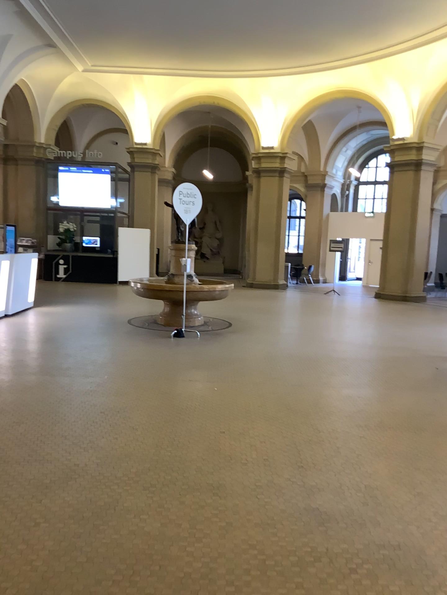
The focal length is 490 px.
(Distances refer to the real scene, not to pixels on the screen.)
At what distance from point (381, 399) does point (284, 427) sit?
1297 mm

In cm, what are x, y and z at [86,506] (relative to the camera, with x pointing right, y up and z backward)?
(-77, -122, -279)

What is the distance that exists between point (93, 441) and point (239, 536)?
5.01 feet

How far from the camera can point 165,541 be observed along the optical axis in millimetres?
2506

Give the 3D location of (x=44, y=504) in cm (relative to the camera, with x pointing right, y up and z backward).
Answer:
(-101, -121, -280)

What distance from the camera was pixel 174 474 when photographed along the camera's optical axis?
322 centimetres

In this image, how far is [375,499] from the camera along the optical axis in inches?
119

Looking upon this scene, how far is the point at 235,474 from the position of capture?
326 cm

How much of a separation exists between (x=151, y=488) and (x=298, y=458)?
111cm

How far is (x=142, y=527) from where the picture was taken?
2.62 m

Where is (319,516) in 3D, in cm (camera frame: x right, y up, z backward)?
(55, -128, -281)

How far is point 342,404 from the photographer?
470 cm

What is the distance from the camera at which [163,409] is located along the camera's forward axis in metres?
4.42

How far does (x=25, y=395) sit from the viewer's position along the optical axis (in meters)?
4.58

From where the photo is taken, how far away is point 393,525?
276cm
